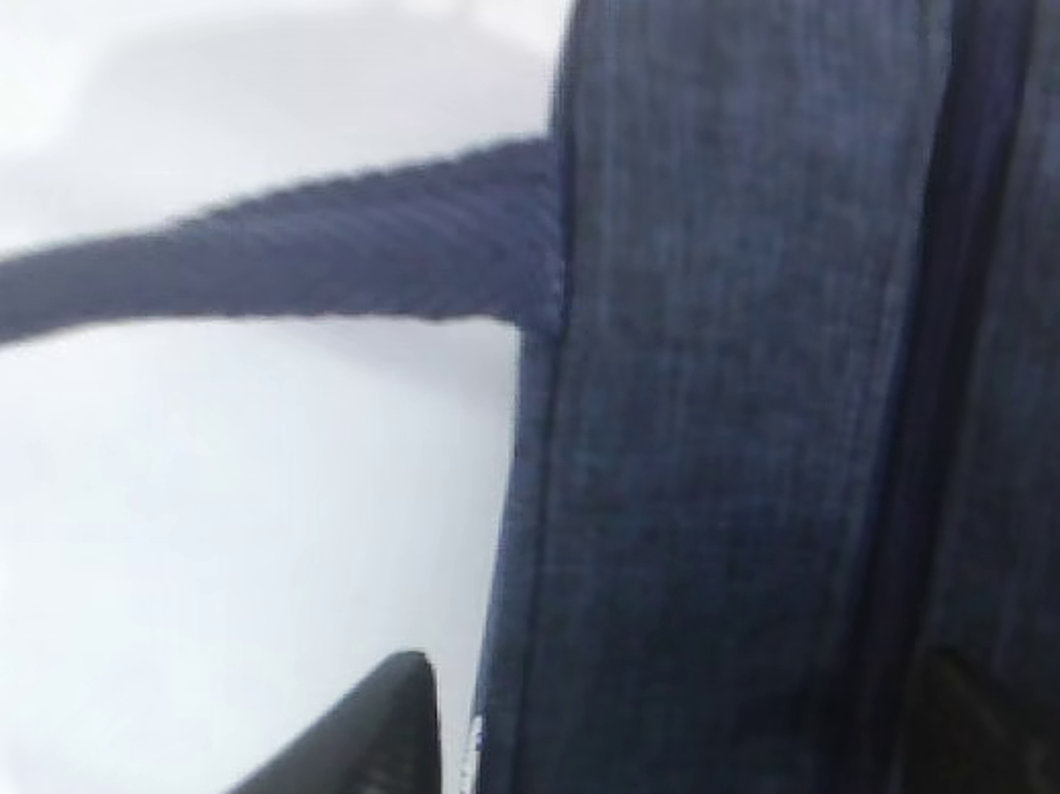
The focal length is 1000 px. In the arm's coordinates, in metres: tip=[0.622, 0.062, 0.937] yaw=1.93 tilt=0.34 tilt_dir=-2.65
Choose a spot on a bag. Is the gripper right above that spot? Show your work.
Bag: pixel (891, 199)
Spot straight below the gripper: (677, 753)
Offset right in the image ≈ 0.023 m
Offset up in the image ≈ 0.063 m
Image right, in the arm's axes = (cos(yaw), sin(yaw)) = (cos(1.93), sin(1.93)) = (-0.352, 0.936)
Image up, in the arm's axes = (-sin(yaw), cos(yaw)) = (-0.936, -0.352)
Move = offset right × image right + offset up × image up = 0.023 × (-0.352, 0.936) + 0.063 × (-0.936, -0.352) = (-0.067, -0.001) m
New position = tip + move = (0.622, 0.062) + (-0.067, -0.001) = (0.555, 0.061) m
Distance to move = √((-0.067)² + (-0.001)²) = 0.067 m
Lined up (within 0.02 m)? 0.067 ≥ 0.02, so no
